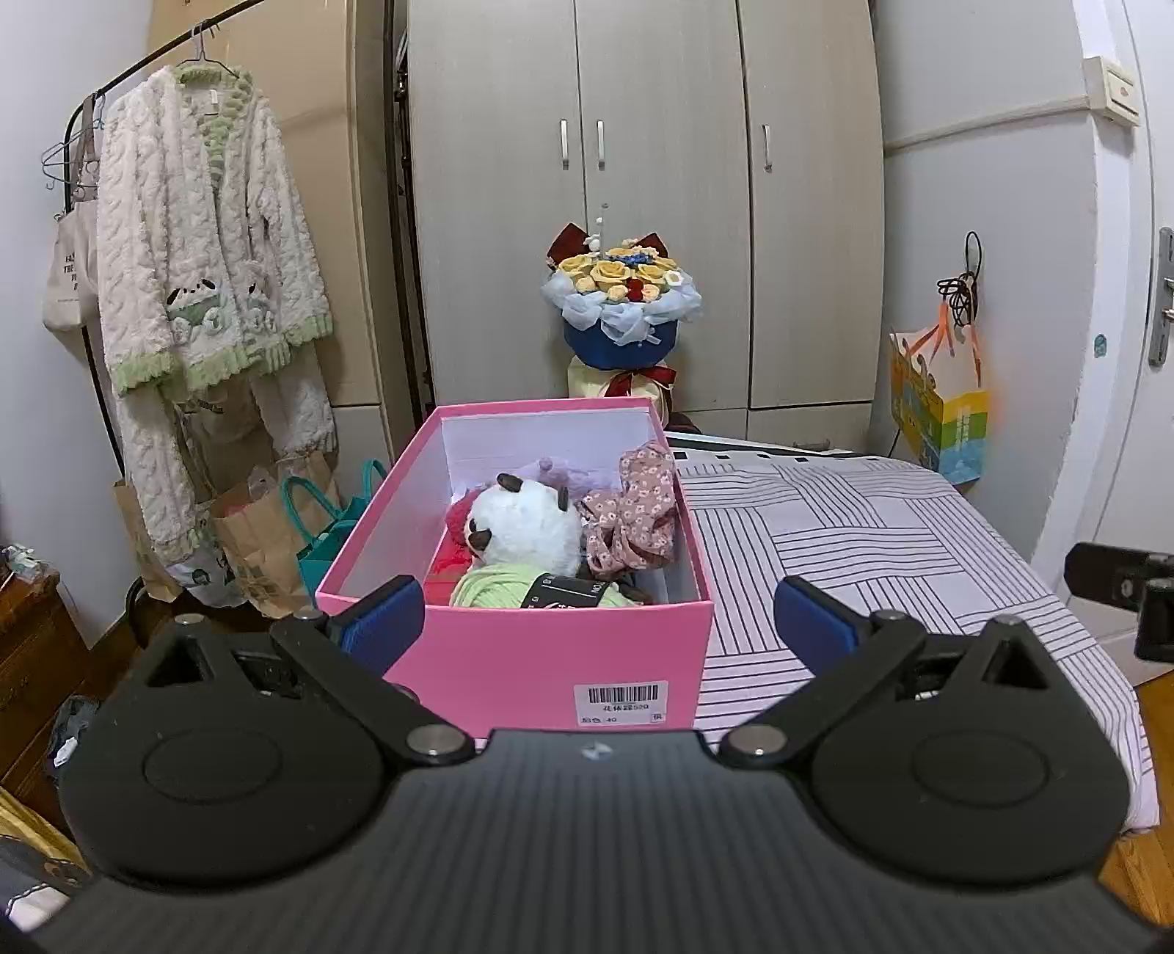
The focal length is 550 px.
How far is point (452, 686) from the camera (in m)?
0.275
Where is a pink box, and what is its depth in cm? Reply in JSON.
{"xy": [486, 671], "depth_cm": 26.9}
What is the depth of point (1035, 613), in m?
0.349
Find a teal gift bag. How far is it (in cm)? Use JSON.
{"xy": [320, 551], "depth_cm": 104.0}
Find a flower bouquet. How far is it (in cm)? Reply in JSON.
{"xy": [621, 299], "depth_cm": 85.8}
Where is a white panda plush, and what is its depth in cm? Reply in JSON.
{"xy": [519, 521], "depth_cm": 35.7}
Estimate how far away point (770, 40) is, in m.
0.896
